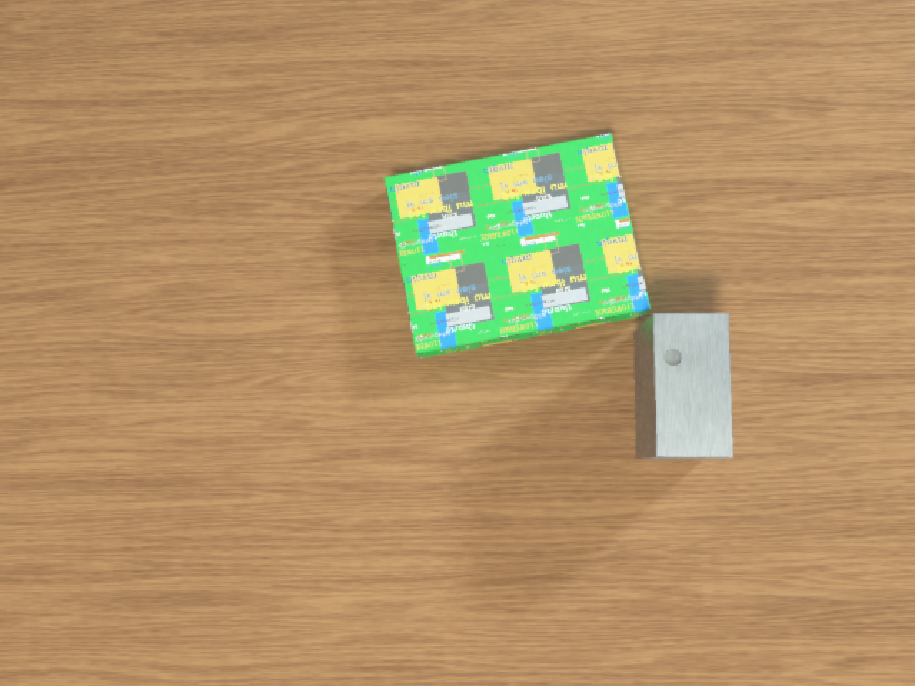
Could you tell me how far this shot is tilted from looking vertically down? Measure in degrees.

9°

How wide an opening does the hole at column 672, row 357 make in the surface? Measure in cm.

1 cm

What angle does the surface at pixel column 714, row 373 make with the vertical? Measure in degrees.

90°

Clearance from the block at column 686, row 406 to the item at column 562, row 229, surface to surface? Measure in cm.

1 cm

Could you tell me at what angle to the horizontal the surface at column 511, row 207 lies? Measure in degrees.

0°

